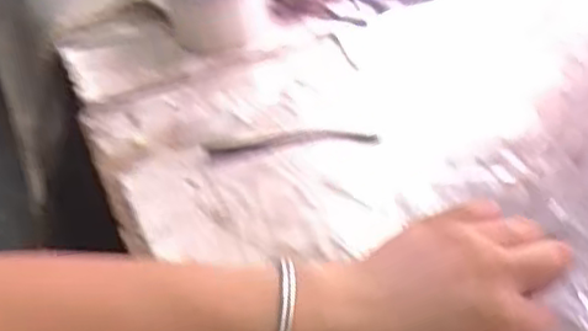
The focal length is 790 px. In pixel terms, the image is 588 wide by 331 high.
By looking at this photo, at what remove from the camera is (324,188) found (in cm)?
63.7

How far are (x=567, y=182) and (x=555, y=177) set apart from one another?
0.012m

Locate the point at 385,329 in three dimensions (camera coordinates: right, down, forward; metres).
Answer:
(0.046, 0.083, 0.397)

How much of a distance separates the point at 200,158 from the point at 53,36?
0.311 m

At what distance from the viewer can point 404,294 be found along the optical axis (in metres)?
0.400

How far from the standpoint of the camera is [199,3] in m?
0.883

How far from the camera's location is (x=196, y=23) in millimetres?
877

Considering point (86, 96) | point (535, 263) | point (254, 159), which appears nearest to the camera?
point (535, 263)

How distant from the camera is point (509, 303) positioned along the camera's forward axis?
0.403 meters

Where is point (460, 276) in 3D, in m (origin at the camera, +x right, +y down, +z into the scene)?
(0.085, 0.057, 0.402)

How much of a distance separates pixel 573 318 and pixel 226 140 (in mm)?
355

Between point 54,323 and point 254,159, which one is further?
point 254,159

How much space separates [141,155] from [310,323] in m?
0.376

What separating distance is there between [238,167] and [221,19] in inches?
8.57

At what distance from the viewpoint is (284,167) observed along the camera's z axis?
26.74 inches

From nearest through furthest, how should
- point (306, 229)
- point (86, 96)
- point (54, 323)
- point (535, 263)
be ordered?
point (54, 323) < point (535, 263) < point (306, 229) < point (86, 96)

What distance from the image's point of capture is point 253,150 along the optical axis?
708 millimetres

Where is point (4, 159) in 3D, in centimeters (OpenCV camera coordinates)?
(-86.9, -1.6, 239.7)

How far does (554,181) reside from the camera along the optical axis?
52.2cm

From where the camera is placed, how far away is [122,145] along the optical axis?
2.432 feet

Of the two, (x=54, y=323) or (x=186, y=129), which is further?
(x=186, y=129)

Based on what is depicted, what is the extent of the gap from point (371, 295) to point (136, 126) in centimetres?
42.5

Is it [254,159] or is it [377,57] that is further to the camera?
[377,57]
